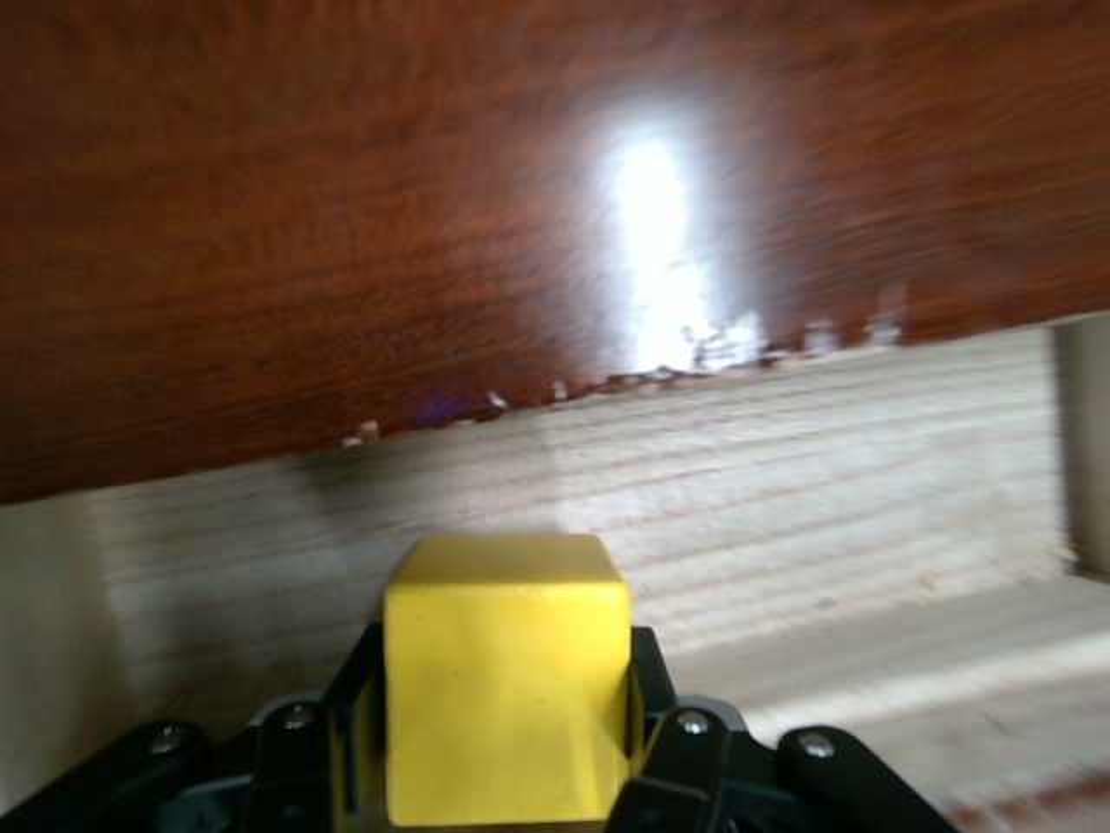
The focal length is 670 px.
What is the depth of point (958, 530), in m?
0.211
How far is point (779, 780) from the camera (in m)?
0.106
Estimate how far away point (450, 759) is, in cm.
13.3
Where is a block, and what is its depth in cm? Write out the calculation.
Pixel: (505, 674)
Endpoints: (385, 680), (626, 680)
Span in the image = 626 - 385 = 241 px
Physical span: about 4.8 cm
Depth = focal length * physical span / span in the image = 670 * 4.8 / 241 = 13.3 cm
